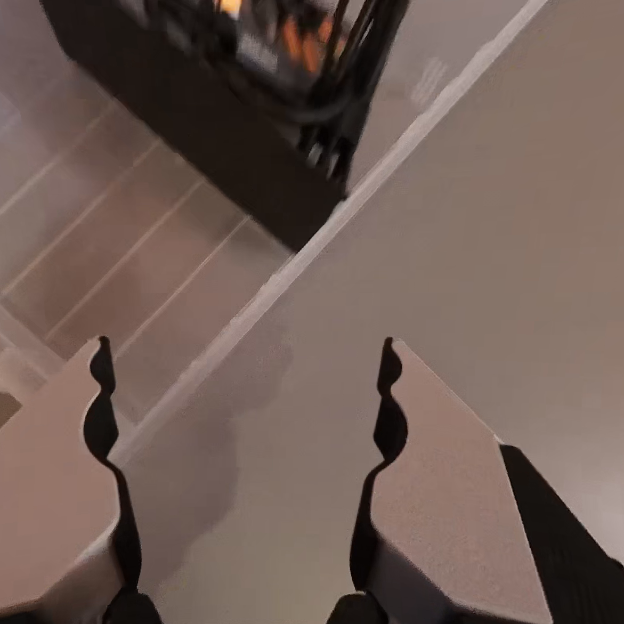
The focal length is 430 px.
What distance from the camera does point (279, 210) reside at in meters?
0.224

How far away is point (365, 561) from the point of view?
0.233 ft

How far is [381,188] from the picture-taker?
0.281m

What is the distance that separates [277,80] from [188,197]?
91 mm

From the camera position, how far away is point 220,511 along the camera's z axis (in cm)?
21.0

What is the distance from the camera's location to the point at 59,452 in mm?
76

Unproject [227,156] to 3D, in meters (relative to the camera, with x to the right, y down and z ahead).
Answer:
(-0.044, -0.073, 0.219)

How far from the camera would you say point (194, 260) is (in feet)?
0.802

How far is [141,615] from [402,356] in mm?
90

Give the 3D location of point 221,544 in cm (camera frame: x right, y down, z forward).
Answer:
(-4.8, 12.3, 20.5)

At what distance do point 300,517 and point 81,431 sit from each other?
0.166 metres

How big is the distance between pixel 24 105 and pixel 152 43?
116 millimetres

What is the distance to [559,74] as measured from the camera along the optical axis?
32.8 centimetres

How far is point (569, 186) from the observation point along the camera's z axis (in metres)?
0.308

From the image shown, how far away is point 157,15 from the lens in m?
0.185

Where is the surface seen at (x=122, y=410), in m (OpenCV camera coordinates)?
(-0.104, 0.054, 0.213)
